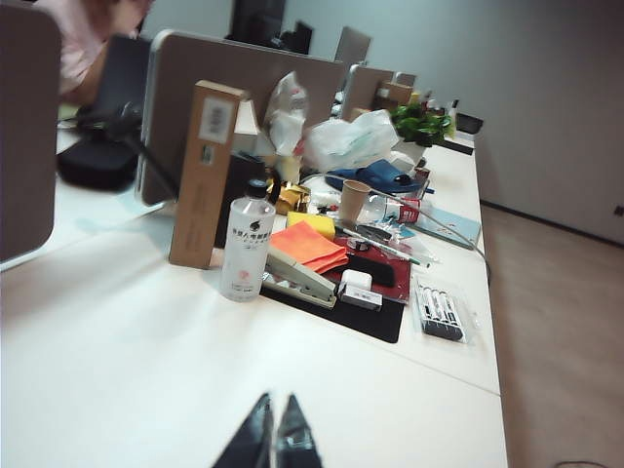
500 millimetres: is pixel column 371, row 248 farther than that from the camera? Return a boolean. true
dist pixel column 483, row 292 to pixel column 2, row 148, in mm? 869
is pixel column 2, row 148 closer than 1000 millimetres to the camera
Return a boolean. true
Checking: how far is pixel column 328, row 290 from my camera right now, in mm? 733
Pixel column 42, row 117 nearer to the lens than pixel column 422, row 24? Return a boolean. true
